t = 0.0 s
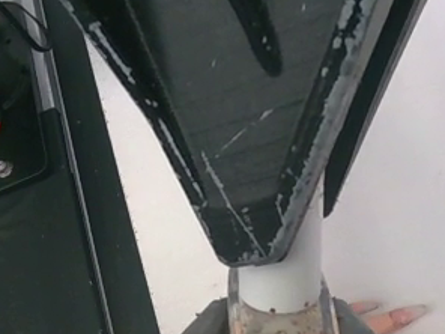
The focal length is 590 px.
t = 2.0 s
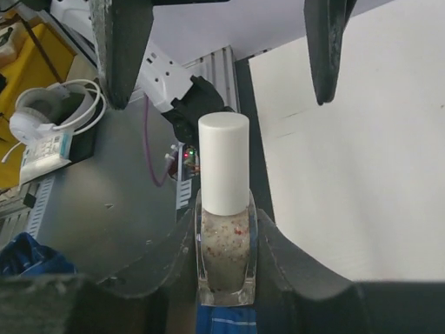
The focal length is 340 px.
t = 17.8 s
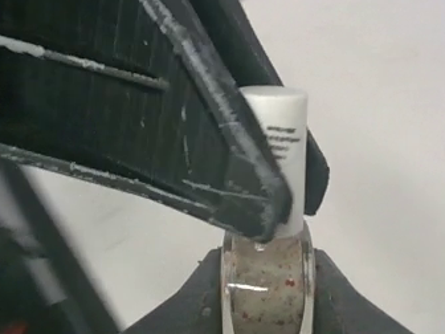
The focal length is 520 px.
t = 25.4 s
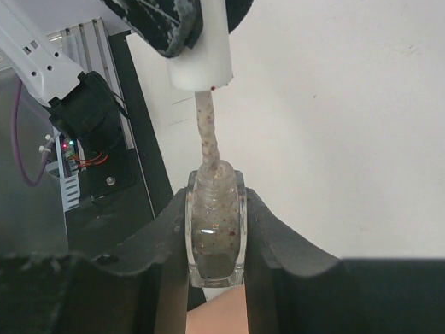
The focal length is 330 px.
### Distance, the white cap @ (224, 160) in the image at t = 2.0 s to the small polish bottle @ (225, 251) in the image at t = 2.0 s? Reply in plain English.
In the real scene, the white cap @ (224, 160) in the image at t = 2.0 s and the small polish bottle @ (225, 251) in the image at t = 2.0 s are separated by 3.0 cm, point to point.

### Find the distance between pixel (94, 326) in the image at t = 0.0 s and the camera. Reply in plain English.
Pixel (94, 326) in the image at t = 0.0 s is at a depth of 39.2 cm.

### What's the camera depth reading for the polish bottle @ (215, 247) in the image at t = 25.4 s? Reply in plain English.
Relative to the camera, the polish bottle @ (215, 247) in the image at t = 25.4 s sits at a depth of 11.2 cm.

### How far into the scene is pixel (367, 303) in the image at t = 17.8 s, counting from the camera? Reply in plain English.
Along the camera's viewing axis, pixel (367, 303) in the image at t = 17.8 s is 9.9 cm out.

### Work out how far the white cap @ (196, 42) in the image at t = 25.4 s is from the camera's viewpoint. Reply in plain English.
The white cap @ (196, 42) in the image at t = 25.4 s sits 7.1 cm from the camera.

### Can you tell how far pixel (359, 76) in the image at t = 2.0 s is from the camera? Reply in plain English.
In camera coordinates, pixel (359, 76) in the image at t = 2.0 s has a depth of 58.3 cm.

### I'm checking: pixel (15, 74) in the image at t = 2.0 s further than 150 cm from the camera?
yes

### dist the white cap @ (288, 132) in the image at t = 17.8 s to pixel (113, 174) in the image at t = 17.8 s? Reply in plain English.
The 3D distance between the white cap @ (288, 132) in the image at t = 17.8 s and pixel (113, 174) in the image at t = 17.8 s comes to 4.1 cm.

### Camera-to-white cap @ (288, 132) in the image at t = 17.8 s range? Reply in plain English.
The depth of the white cap @ (288, 132) in the image at t = 17.8 s is 10.6 cm.

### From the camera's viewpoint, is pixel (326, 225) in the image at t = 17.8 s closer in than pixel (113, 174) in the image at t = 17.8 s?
no

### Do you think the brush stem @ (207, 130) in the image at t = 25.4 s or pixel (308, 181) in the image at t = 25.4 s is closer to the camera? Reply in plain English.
The nearer to the camera, of the brush stem @ (207, 130) in the image at t = 25.4 s and pixel (308, 181) in the image at t = 25.4 s, is the brush stem @ (207, 130) in the image at t = 25.4 s.

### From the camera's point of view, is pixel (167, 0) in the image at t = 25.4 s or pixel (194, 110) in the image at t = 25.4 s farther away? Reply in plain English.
Of the two, pixel (194, 110) in the image at t = 25.4 s and pixel (167, 0) in the image at t = 25.4 s, the farther is pixel (194, 110) in the image at t = 25.4 s.

